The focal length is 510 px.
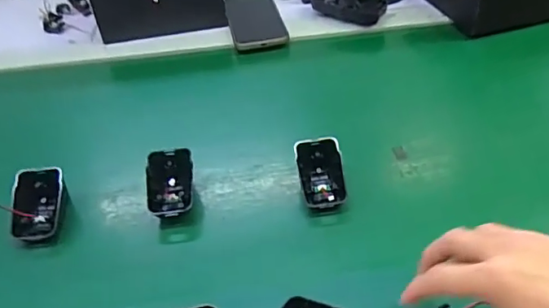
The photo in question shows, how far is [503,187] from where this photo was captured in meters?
0.97

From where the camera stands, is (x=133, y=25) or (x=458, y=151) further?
(x=458, y=151)

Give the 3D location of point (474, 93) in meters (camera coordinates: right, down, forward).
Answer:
(0.369, -0.113, 0.934)

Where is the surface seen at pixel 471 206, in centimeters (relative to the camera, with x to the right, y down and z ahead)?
(39.3, 10.4, 100.7)

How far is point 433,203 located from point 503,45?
13.07 inches

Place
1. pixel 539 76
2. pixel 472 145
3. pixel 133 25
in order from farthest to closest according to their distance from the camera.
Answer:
pixel 472 145 → pixel 539 76 → pixel 133 25

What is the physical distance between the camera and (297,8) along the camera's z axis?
0.79 m

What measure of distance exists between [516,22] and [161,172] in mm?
533

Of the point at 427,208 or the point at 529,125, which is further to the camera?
the point at 427,208

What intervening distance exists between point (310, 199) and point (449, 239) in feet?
0.56

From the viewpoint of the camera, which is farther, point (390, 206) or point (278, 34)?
point (390, 206)

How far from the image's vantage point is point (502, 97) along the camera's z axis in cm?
92.0

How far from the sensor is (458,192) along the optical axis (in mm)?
1013

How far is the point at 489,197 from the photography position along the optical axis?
98.9cm

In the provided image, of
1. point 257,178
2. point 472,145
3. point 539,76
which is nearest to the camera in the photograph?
point 257,178

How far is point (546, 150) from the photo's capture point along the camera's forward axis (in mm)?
920

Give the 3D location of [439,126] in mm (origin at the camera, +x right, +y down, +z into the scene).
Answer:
(320, -54, 983)

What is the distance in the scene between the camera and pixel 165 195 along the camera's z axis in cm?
49.8

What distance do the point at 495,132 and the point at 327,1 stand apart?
425 millimetres

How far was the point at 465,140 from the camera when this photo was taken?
97.5 centimetres

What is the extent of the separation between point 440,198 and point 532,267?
2.486ft

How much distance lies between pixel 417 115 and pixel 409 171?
115 mm

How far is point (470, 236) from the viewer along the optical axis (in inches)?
13.43
